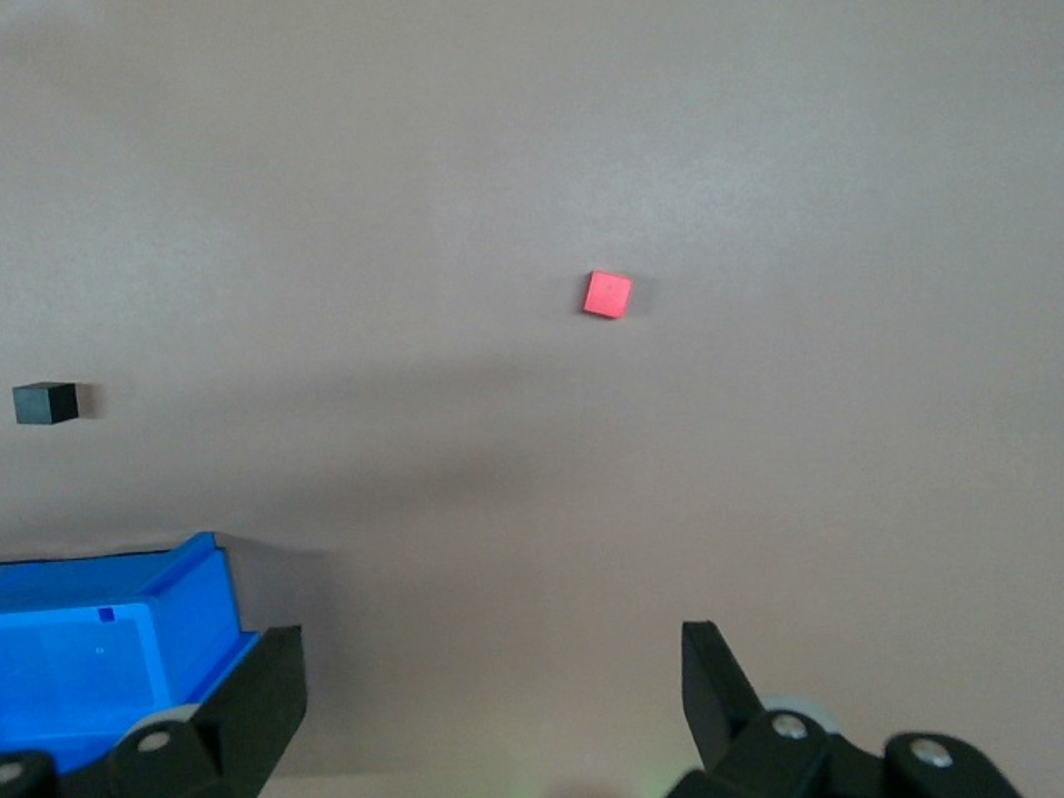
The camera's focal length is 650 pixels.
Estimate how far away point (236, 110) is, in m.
0.57
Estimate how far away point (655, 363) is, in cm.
59.5
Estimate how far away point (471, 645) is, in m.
0.67
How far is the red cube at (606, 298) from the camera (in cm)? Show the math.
Physical size ≈ 3.6 cm
Endpoints: (603, 314), (613, 274)
Size in pixels = √((613 − 603)² + (314 − 274)²) = 41 px
Depth = focal length × physical size / size in pixels = 650 × 3.6 / 41 = 57.1 cm
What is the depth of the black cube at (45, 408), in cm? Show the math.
Physical size ≈ 3.9 cm
Endpoints: (45, 383), (45, 424)
Size in pixels = 424 − 383 = 41 px
Depth = focal length × physical size / size in pixels = 650 × 3.9 / 41 = 61.8 cm
